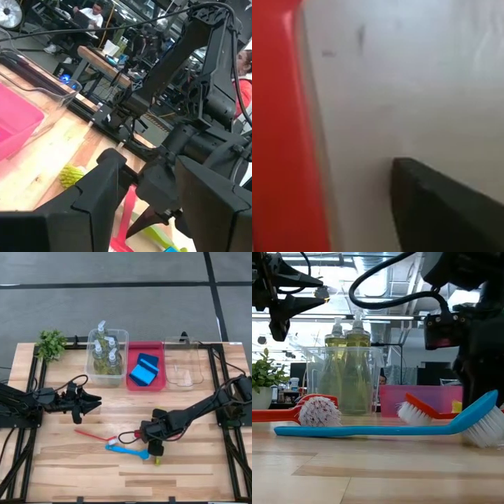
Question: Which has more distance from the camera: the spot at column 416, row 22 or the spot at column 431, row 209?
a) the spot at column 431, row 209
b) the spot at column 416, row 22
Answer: b

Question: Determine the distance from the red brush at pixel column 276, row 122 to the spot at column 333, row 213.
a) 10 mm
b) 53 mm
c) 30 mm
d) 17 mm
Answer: c

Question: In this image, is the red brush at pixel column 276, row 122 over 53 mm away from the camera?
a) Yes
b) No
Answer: a

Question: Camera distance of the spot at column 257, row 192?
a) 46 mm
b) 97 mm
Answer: b

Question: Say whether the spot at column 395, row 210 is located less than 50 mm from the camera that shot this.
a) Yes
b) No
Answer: b

